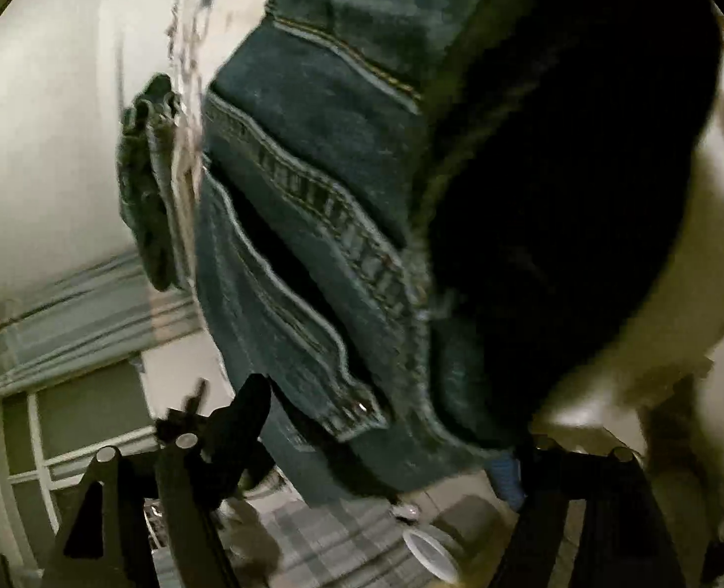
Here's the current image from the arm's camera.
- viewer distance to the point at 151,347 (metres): 1.90
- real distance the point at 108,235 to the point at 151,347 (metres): 1.17
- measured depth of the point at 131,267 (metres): 2.16
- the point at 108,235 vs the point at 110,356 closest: point at 110,356
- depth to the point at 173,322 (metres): 2.03
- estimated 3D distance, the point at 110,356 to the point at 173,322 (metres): 0.65
